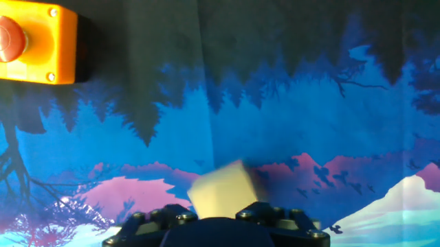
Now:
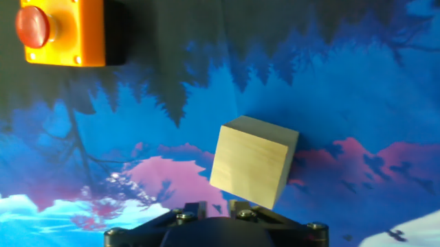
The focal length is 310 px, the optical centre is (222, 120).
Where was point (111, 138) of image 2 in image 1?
[63, 159]
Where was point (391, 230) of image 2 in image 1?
[332, 225]
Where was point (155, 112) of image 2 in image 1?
[121, 131]
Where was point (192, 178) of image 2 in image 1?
[159, 196]
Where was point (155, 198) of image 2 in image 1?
[113, 221]
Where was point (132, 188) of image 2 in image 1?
[86, 212]
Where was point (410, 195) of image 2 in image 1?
[347, 196]
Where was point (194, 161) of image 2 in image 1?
[162, 179]
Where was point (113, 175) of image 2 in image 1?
[62, 199]
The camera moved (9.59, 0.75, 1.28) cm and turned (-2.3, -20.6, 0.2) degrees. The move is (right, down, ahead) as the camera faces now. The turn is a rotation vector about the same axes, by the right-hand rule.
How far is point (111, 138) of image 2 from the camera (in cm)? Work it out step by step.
In image 1: (63, 159)
Lens distortion: small
Corrected for the turn = (63, 159) rotated by (2.3, 20.6, -0.2) degrees = (187, 143)
Disparity in x = 187 - 111 = 76 px
Pixels from centre = 187 - 222 = -35 px
Depth = (focal length * move right - pixels from centre * move ahead) / disparity = (310 * 9.59 - (-35) * 1.28) / 76 = (2972.9 - (-44.8)) / 76 = 3017.7 / 76 = 39.7 cm
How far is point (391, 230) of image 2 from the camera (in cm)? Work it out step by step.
In image 1: (332, 225)
Lens distortion: small
Corrected for the turn = (332, 225) rotated by (2.3, 20.6, -0.2) degrees = (481, 233)
Disparity in x = 481 - 391 = 90 px
Pixels from centre = 481 - 222 = 259 px
Depth = (focal length * move right - pixels from centre * move ahead) / disparity = (310 * 9.59 - 259 * 1.28) / 90 = (2972.9 - 331.52) / 90 = 2641.38 / 90 = 29.3 cm
